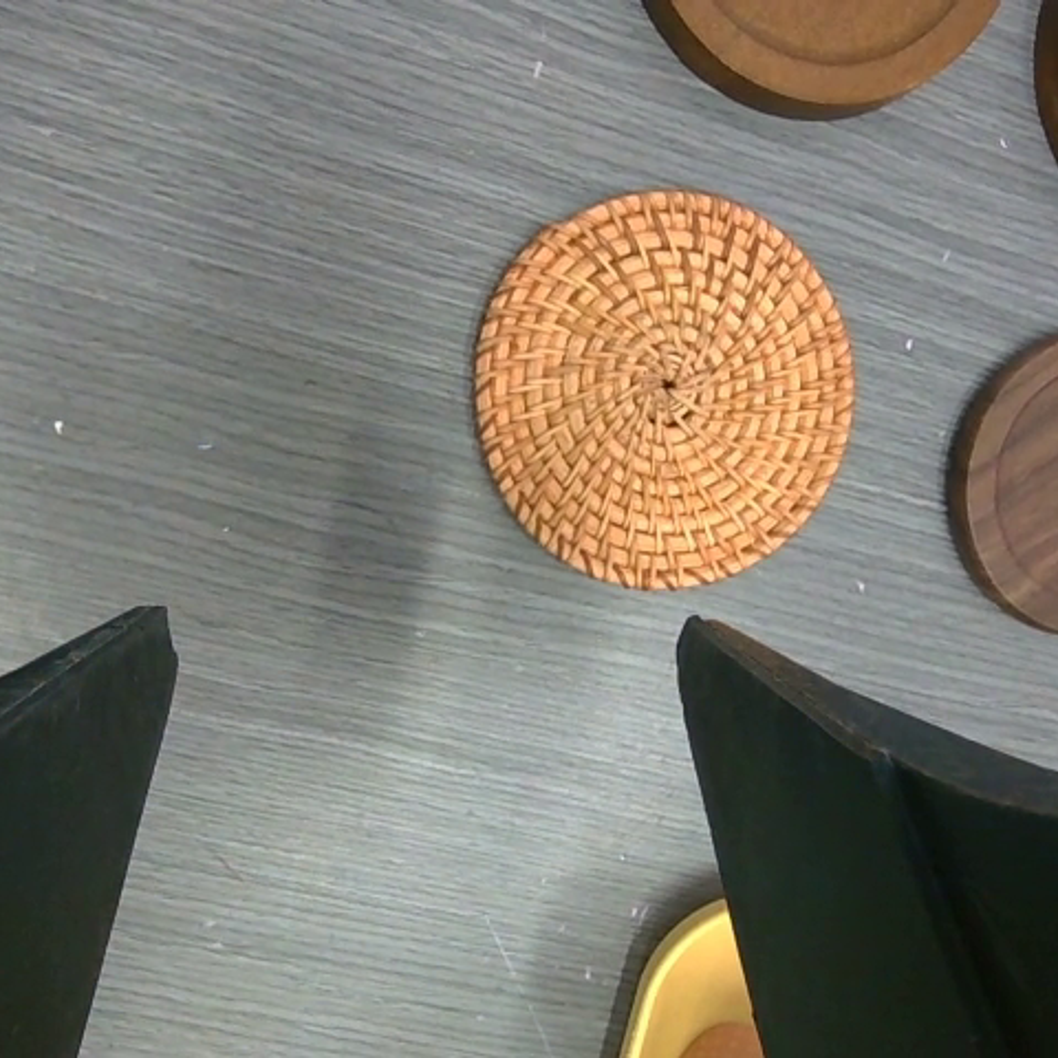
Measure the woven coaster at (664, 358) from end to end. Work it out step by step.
Real span ≈ 10.5 cm
Edge pixels: (663, 192), (663, 587)
Span in pixels = 587 - 192 = 395 px
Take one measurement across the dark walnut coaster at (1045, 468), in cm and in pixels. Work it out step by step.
Real span ≈ 8.2 cm
Edge pixels: (1045, 344), (1045, 629)
Span in pixels = 629 - 344 = 285 px
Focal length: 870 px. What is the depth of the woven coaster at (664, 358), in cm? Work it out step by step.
Depth = focal length · real span / span in pixels = 870 · 10.5 / 395 = 23.1 cm
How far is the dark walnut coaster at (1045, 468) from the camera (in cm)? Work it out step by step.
Depth = focal length · real span / span in pixels = 870 · 8.2 / 285 = 25.0 cm
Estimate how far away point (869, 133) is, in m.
0.24
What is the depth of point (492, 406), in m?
0.23
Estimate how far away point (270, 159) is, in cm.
22.0
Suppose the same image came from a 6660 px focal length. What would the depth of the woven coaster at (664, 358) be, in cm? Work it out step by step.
Depth = focal length · real span / span in pixels = 6660 · 10.5 / 395 = 177.0 cm
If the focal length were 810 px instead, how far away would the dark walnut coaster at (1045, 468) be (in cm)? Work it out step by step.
Depth = focal length · real span / span in pixels = 810 · 8.2 / 285 = 23.3 cm
